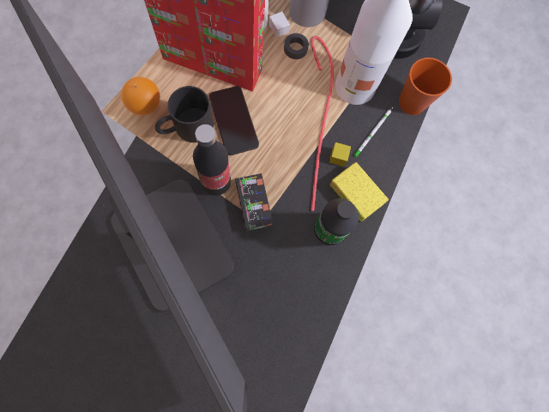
Operator: Which is closest to the camera between the pen at column 372, row 132 and the bottle at column 211, row 161?
Robot: The bottle.
Operator: How far does the camera sit from the monitor at column 173, row 216? Measure in centimetres.
Robot: 87.6 centimetres.
Operator: Need depth of the phone at column 233, row 120 from the camera. Measure in centimetres.
Robot: 93.7 centimetres.
Operator: How far back from the lens is the spot at pixel column 182, row 224? Measure in centimetres.
Robot: 87.3 centimetres.
Operator: Okay, the spot at pixel column 391, row 58 versus the spot at pixel column 106, row 103: which one's closer to the camera?
Robot: The spot at pixel column 391, row 58.
Operator: How far is the spot at pixel column 193, row 201 from me, looking through this camera? Measure in centimetres.
Robot: 88.6 centimetres.
Operator: So how far away from us is the spot at pixel column 304, row 18 in this picture? Measure in centimetres.
Robot: 98.9 centimetres.
Operator: How far from the camera would you say the spot at pixel column 226, row 237 is? Measure in centimetres.
Robot: 88.1 centimetres.
